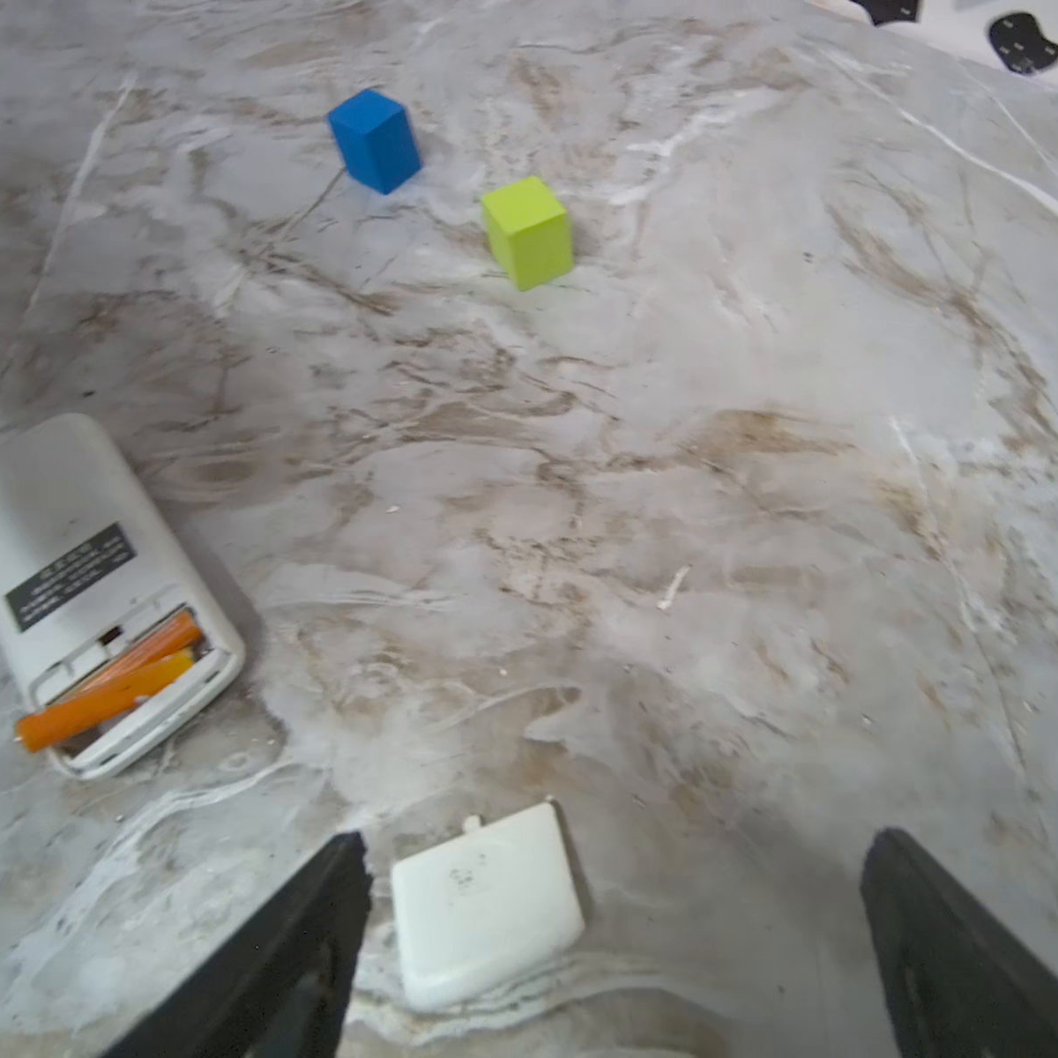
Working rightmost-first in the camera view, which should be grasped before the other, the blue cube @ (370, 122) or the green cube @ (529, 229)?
the green cube
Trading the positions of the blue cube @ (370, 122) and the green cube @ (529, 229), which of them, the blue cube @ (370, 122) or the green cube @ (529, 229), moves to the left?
the green cube
